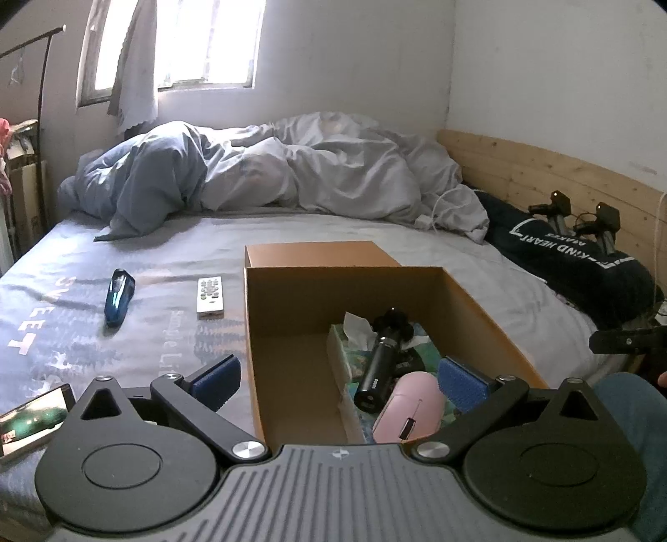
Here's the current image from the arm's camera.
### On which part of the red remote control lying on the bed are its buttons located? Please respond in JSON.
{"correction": "The remote control on the bed is white, not red.", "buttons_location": "on its upward-facing surface"}

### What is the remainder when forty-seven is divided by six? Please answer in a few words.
The remainder is five.

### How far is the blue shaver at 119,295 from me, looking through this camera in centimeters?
Maybe 41.9 centimetres.

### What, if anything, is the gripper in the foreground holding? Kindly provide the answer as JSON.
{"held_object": null}

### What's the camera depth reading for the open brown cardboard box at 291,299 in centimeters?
39.1 centimetres from the camera.

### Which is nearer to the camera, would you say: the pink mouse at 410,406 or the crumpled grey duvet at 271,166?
Should be the pink mouse.

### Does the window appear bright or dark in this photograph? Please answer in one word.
Bright

